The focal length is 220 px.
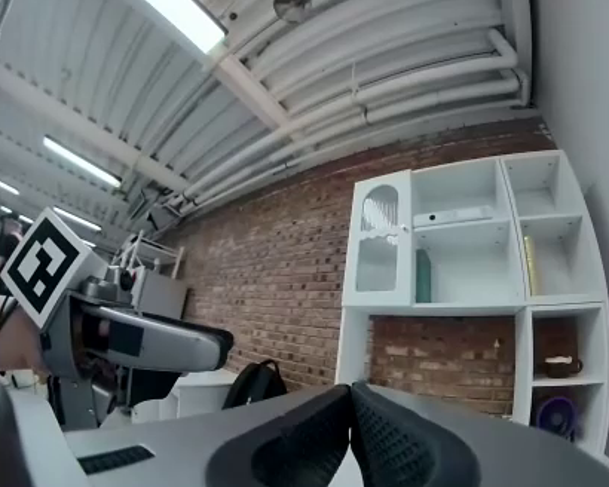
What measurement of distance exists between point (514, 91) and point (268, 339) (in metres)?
2.42

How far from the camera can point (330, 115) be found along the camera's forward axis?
61.96 inches

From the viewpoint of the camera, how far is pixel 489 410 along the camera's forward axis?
0.61m

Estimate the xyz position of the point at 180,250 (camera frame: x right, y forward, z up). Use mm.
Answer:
(-1960, 3444, -72)

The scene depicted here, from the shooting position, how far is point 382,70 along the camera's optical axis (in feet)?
4.87

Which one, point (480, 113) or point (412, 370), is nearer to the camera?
point (412, 370)

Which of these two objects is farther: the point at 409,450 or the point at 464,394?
the point at 464,394

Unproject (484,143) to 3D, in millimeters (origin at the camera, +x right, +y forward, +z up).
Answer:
(1169, 1165, 723)

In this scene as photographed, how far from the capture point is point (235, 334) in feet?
6.29

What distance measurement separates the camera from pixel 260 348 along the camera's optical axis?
1.66 meters

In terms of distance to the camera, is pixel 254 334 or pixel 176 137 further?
pixel 176 137

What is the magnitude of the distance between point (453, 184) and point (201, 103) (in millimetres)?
2530

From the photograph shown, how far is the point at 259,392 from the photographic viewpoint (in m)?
1.11

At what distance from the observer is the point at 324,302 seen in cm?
144.5

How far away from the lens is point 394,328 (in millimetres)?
1076

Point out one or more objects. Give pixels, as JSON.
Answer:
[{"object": "fan", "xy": [554, 414]}]

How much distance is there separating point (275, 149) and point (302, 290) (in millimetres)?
1354

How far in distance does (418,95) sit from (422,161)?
0.45 metres
